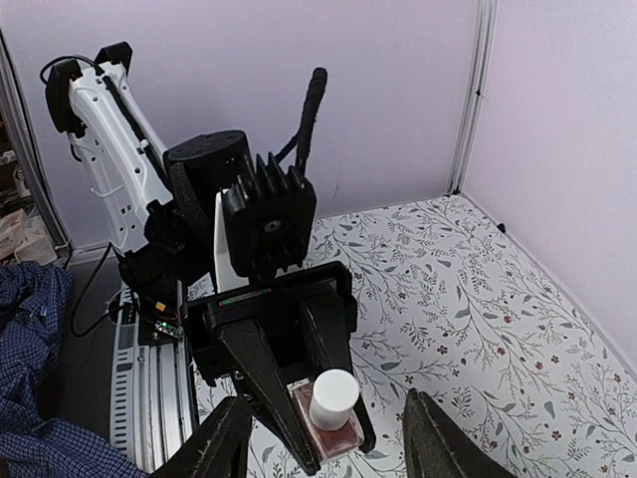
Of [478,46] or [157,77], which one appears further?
[478,46]

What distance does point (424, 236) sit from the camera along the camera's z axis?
719 mm

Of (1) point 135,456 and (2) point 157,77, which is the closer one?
(1) point 135,456

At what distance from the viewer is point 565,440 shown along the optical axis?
0.345m

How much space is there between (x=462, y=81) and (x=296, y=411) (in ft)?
2.729

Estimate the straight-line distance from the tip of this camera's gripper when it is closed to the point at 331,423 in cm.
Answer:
2.5

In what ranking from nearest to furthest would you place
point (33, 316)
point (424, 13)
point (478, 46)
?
point (33, 316)
point (424, 13)
point (478, 46)

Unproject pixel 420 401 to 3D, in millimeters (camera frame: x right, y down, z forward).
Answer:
(27, 45, 82)

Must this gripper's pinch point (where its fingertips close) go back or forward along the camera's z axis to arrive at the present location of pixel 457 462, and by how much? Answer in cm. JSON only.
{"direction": "back", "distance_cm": 3.8}

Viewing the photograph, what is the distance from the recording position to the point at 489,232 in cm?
73.3

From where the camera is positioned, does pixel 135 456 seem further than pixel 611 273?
No

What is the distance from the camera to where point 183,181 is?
0.664 ft

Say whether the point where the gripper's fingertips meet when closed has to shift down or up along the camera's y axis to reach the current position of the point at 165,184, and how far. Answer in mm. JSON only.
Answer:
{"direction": "up", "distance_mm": 100}

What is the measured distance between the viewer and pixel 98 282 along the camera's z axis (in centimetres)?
59.1

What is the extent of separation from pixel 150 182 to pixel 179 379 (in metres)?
0.318

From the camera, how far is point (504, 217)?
2.484 feet

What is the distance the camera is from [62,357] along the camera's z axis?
44.5cm

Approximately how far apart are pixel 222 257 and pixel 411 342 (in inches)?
16.54

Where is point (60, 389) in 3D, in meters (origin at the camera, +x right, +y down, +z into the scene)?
(-0.419, 0.247, 0.398)

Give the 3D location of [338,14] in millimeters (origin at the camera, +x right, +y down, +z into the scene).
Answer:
(37, -430, 560)

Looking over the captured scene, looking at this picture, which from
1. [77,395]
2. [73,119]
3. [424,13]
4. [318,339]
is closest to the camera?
[318,339]

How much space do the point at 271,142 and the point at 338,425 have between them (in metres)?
0.641

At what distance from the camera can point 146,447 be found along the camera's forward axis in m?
0.355

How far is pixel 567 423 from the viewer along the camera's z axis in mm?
365

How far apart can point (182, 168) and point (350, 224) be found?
57.1 centimetres

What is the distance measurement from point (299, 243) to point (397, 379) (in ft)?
1.283

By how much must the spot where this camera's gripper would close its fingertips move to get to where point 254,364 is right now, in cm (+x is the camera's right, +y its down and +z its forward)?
(-3.1, 0.6, 5.2)
